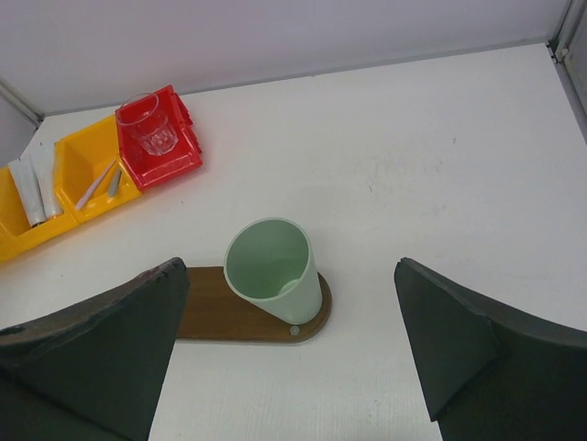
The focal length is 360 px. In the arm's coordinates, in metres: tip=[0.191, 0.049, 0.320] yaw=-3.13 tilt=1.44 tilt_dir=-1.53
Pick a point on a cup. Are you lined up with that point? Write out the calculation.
Cup: pixel (270, 266)
Spot straight below the gripper: (360, 378)
Offset right in the image ≈ -0.085 m
Offset up in the image ≈ 0.108 m
Image right, in the arm's axes = (cos(yaw), sin(yaw)) = (cos(-3.13), sin(-3.13)) = (-1.000, -0.012)
Image up, in the arm's axes = (-sin(yaw), cos(yaw)) = (0.012, -1.000)
Move = offset right * image right + offset up * image up = -0.085 * (-1.000, -0.012) + 0.108 * (0.012, -1.000) = (0.086, -0.107) m
New position = tip + move = (0.191, 0.049) + (0.086, -0.107) = (0.277, -0.058) m
Distance to move = sqrt(0.086^2 + (-0.107)^2) = 0.137 m
Lined up (within 0.02 m)? 0.137 >= 0.02, so no
